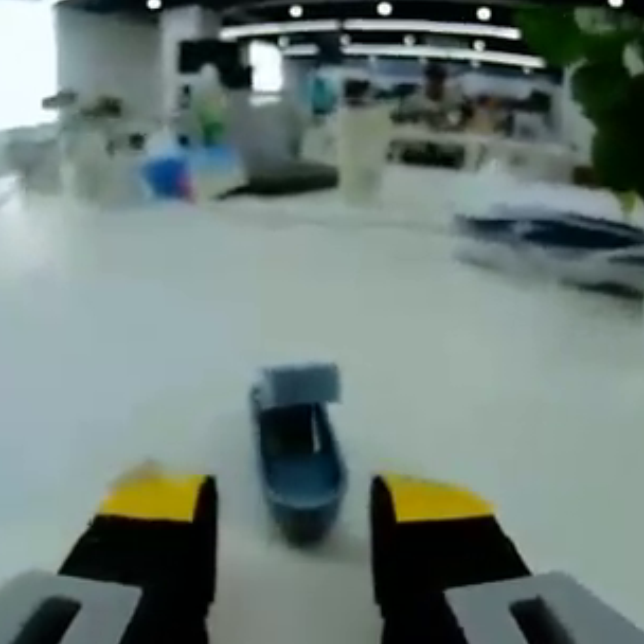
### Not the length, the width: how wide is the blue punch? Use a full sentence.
To grasp the blue punch, the gripper must open about 27 mm.

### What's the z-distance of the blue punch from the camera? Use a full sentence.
In this image, the depth of the blue punch is roughly 150 mm.

